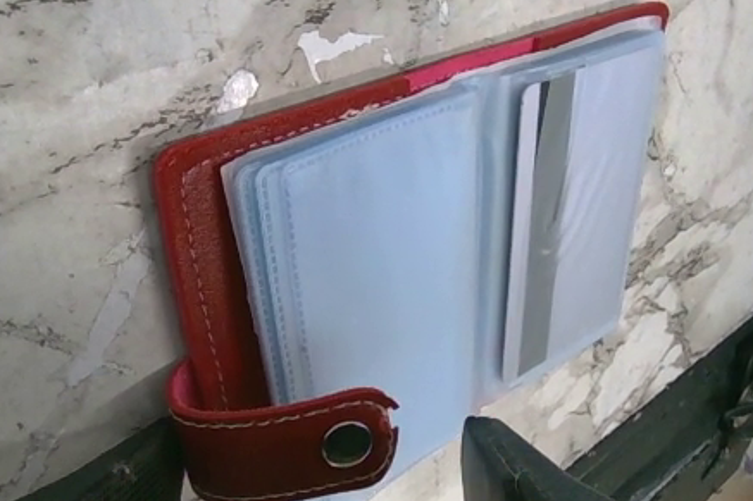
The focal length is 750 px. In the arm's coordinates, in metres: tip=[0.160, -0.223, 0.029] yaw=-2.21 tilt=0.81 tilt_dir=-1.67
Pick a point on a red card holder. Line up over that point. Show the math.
Red card holder: pixel (257, 467)
Spot straight below the gripper: (322, 432)
Gap right in the picture ~ -0.018 m
Gap up in the picture ~ 0.002 m
Picture right, in the arm's axes = (cos(yaw), sin(yaw)) = (cos(-2.21), sin(-2.21)) = (-0.597, -0.803)
Picture up, in the arm's axes = (-sin(yaw), cos(yaw)) = (0.803, -0.597)
Move = gap right * picture right + gap up * picture up = -0.018 * (-0.597, -0.803) + 0.002 * (0.803, -0.597) = (0.012, 0.013) m
Target = tip + move = (0.160, -0.223) + (0.012, 0.013) = (0.172, -0.210) m
Distance to move = sqrt(0.012**2 + 0.013**2) = 0.018 m
Lined up to begin with (within 0.02 m)? 0.018 < 0.02, so yes
